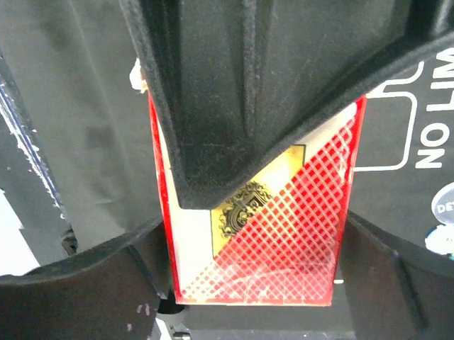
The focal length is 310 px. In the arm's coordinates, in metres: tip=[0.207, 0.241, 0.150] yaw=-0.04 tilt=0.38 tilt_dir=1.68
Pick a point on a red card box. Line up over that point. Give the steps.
Red card box: pixel (272, 241)
Going straight down, the gripper lands at: (256, 212)
Gap right in the picture ≈ 0.008 m
Gap up in the picture ≈ 0.011 m, after correcting for the viewing angle (in raw pixels, the point is below the landing spot)
Picture right, in the arm's axes = (cos(yaw), sin(yaw)) = (cos(-0.04), sin(-0.04)) = (0.999, -0.040)
Picture up, in the arm's axes = (-sin(yaw), cos(yaw)) = (0.040, 0.999)
Move = gap right × picture right + gap up × picture up = 0.008 × (0.999, -0.040) + 0.011 × (0.040, 0.999) = (0.008, 0.011) m
Target = tip + move = (0.207, 0.241) + (0.008, 0.011) = (0.215, 0.252) m
Distance to move = √(0.008² + 0.011²) = 0.014 m
Already lined up (within 0.02 m)? 0.014 < 0.02, so yes
